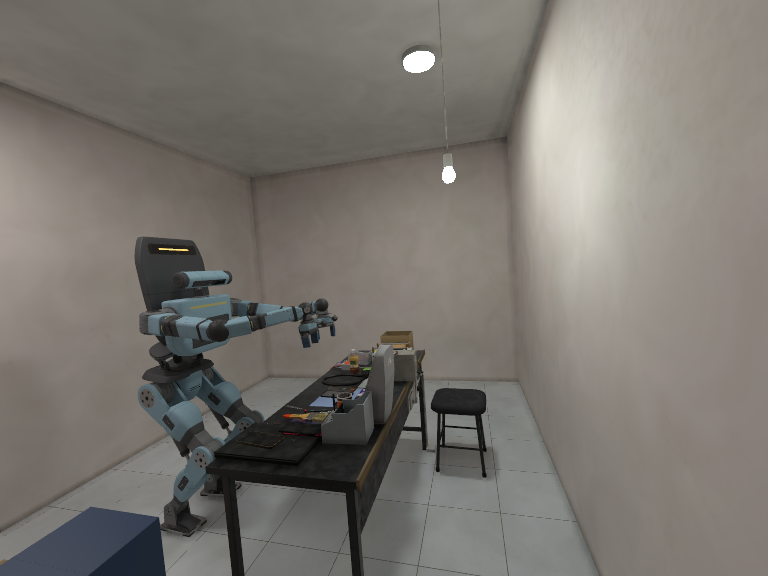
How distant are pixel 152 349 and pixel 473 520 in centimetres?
196.0

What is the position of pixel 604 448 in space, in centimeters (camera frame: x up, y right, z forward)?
(-62.3, 85.6, 127.8)

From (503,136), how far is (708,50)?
3194 mm

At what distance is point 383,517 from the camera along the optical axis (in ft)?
6.02

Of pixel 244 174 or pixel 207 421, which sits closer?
pixel 207 421

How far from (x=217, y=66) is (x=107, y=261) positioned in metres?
1.72

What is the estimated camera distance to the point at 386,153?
3804 millimetres

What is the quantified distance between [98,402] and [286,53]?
9.147 ft

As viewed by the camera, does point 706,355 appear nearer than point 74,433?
Yes

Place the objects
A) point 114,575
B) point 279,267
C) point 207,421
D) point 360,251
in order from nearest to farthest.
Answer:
point 114,575 → point 207,421 → point 360,251 → point 279,267

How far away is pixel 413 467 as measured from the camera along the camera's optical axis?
226.9 cm

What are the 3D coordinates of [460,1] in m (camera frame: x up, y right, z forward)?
(1.450, 0.387, 1.665)

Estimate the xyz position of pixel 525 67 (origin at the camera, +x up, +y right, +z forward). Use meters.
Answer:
(1.530, 0.982, 2.284)

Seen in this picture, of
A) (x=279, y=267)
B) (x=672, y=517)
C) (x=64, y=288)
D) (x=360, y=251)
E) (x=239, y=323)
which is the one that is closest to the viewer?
(x=672, y=517)

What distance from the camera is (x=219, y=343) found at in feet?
6.44

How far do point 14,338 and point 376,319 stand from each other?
2990 millimetres

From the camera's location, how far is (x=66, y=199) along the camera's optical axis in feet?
7.67

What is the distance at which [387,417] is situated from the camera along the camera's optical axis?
138.6 cm

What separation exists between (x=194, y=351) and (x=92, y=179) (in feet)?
5.97

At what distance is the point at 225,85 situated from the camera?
2.24 meters

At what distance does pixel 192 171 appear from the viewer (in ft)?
11.28

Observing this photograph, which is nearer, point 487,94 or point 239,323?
point 239,323

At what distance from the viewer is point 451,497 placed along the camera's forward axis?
76.87 inches
